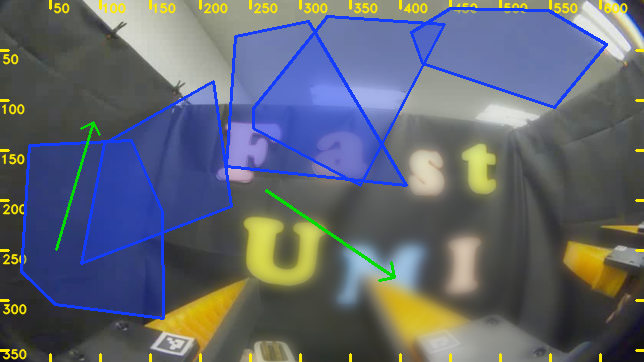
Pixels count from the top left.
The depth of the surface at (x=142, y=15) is 1.18 metres.
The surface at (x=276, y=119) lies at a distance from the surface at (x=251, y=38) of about 1.94 metres.
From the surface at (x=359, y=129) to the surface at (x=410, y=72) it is 2.03 metres.
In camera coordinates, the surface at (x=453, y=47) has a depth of 1.97 metres.
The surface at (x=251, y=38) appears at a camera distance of 2.35 metres.
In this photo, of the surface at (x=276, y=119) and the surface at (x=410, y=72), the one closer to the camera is the surface at (x=276, y=119).
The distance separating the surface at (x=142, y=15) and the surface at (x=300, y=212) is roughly 2.26 metres.
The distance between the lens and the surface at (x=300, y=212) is 1.13 metres.
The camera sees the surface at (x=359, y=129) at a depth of 1.24 metres.
